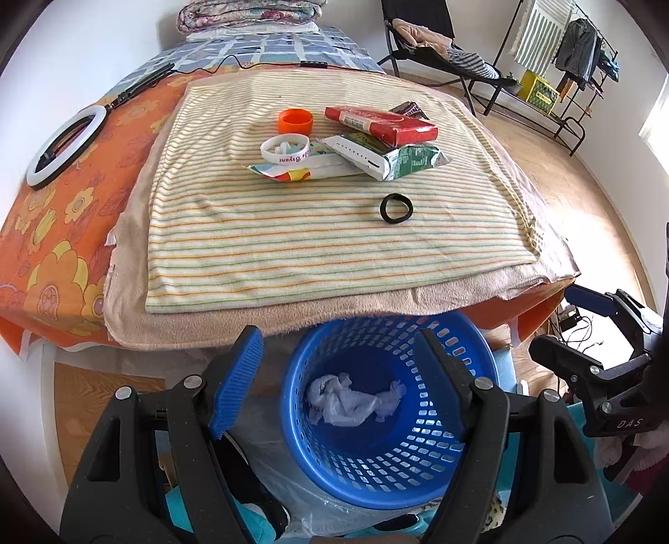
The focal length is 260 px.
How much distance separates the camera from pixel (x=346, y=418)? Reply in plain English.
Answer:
Around 39.9 cm.
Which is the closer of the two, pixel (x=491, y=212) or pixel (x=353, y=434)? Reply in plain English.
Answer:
That would be pixel (x=491, y=212).
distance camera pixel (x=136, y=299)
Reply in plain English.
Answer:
The depth is 17.6 cm.
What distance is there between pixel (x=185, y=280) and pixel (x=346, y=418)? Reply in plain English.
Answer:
36.4 cm or so.
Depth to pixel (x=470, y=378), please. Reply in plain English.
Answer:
7.1 cm.
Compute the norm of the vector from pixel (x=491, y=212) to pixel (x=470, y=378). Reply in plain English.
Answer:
Best guess: 30.8 cm.
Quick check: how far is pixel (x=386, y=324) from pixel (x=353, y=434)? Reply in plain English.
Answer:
Just about 22.8 cm.
